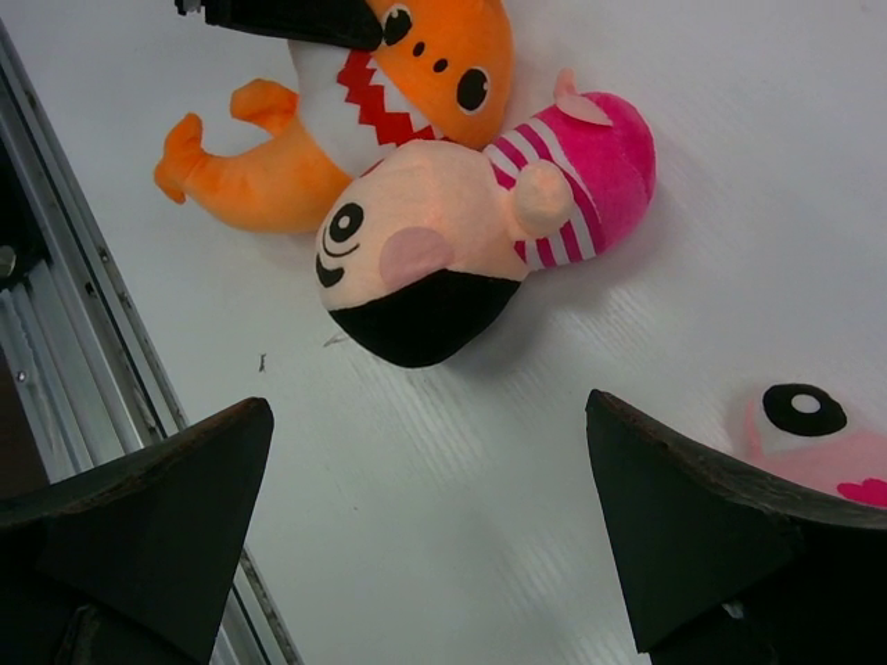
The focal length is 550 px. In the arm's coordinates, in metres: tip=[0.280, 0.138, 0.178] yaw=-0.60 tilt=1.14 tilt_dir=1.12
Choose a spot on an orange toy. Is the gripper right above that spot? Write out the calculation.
Orange toy: at (435, 82)
Where the gripper would land: (533, 437)
Gap right in the image ≈ -0.024 m
Gap up in the image ≈ 0.166 m
Image right, in the arm's axes = (cos(yaw), sin(yaw)) = (cos(-0.60), sin(-0.60)) = (0.825, -0.565)
Image up, in the arm's axes = (-sin(yaw), cos(yaw)) = (0.565, 0.825)
Move = gap right * image right + gap up * image up = -0.024 * (0.825, -0.565) + 0.166 * (0.565, 0.825) = (0.074, 0.151) m
New position = tip + move = (0.280, 0.138) + (0.074, 0.151) = (0.354, 0.289) m
Distance to move = sqrt(0.074^2 + 0.151^2) = 0.168 m
Lined up (within 0.02 m)? 0.168 >= 0.02, so no
